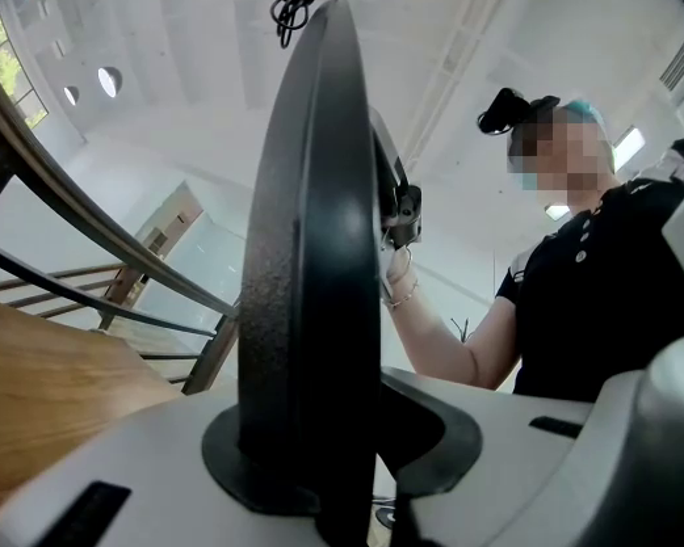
camera range to pixel 204,109	2.34m
camera range to pixel 219,282	3.54m
camera range to pixel 173,193	2.64m
camera range to pixel 188,193	2.93m
camera range to pixel 453,142	2.02m
camera range to pixel 452,260	2.22m
